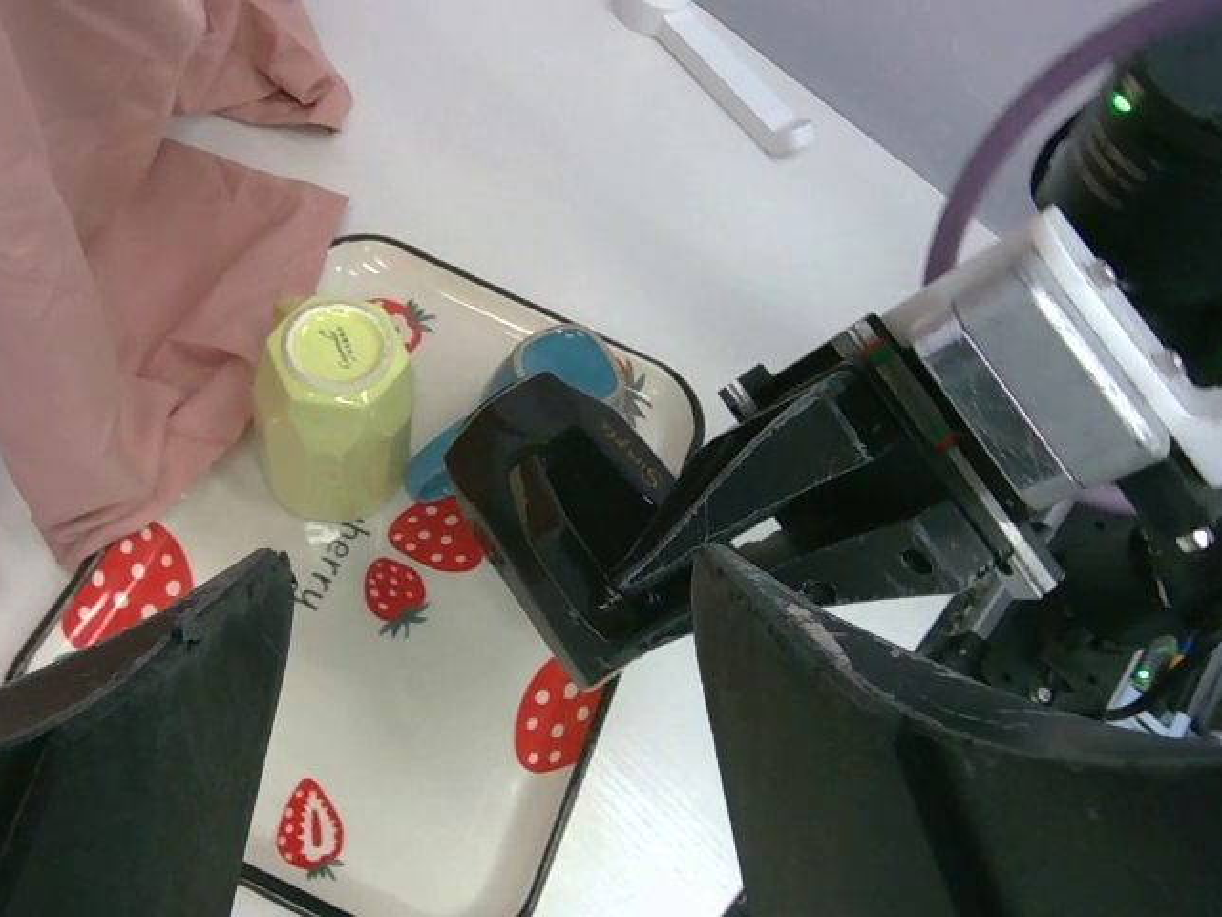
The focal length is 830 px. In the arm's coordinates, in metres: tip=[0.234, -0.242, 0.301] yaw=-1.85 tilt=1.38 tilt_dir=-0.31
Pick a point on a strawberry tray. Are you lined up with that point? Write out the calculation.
Strawberry tray: at (438, 725)
Where the gripper would land if it went straight down: (407, 775)
Gap right in the picture: about 0.014 m
Gap up in the picture: about 0.024 m
Picture right, in the arm's axes = (cos(yaw), sin(yaw)) = (cos(-1.85), sin(-1.85)) = (-0.276, -0.961)
Picture up, in the arm's axes = (-sin(yaw), cos(yaw)) = (0.961, -0.276)
Move = gap right * picture right + gap up * picture up = 0.014 * (-0.276, -0.961) + 0.024 * (0.961, -0.276) = (0.019, -0.020) m
Goal = tip + move = (0.234, -0.242) + (0.019, -0.020) = (0.253, -0.262) m
Distance to move = sqrt(0.019^2 + (-0.020)^2) = 0.028 m
Lined up (within 0.02 m)? 0.028 >= 0.02, so no
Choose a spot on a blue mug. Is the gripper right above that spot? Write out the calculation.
Blue mug: at (562, 352)
Where the gripper would land if it went straight down: (407, 775)
Gap right in the picture: about 0.059 m
Gap up in the picture: about 0.177 m
Picture right, in the arm's axes = (cos(yaw), sin(yaw)) = (cos(-1.85), sin(-1.85)) = (-0.276, -0.961)
Picture up, in the arm's axes = (-sin(yaw), cos(yaw)) = (0.961, -0.276)
Move = gap right * picture right + gap up * picture up = 0.059 * (-0.276, -0.961) + 0.177 * (0.961, -0.276) = (0.154, -0.106) m
Goal = tip + move = (0.234, -0.242) + (0.154, -0.106) = (0.388, -0.348) m
Distance to move = sqrt(0.154^2 + (-0.106)^2) = 0.187 m
Lined up (within 0.02 m)? 0.187 >= 0.02, so no
